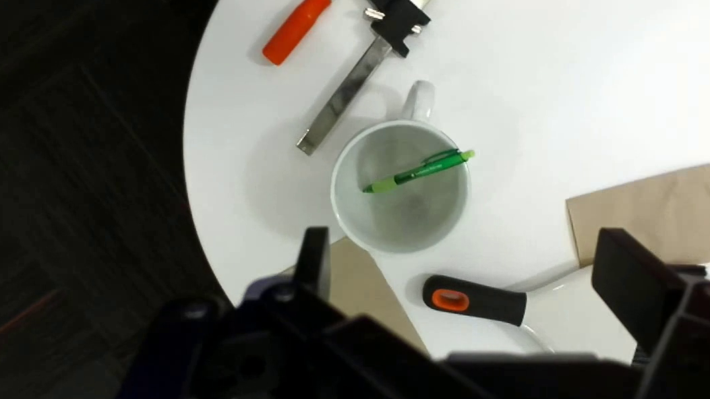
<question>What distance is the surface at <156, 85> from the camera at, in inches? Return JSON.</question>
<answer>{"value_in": 47.3}</answer>
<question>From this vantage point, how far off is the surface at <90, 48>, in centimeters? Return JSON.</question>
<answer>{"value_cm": 118.9}</answer>
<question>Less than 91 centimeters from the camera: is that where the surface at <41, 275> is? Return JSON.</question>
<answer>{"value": false}</answer>
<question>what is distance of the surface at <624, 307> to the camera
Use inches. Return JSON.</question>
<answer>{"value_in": 5.5}</answer>
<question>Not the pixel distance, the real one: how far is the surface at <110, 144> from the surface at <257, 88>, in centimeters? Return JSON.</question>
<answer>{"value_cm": 90.2}</answer>
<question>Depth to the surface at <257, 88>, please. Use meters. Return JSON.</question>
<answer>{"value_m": 0.484}</answer>
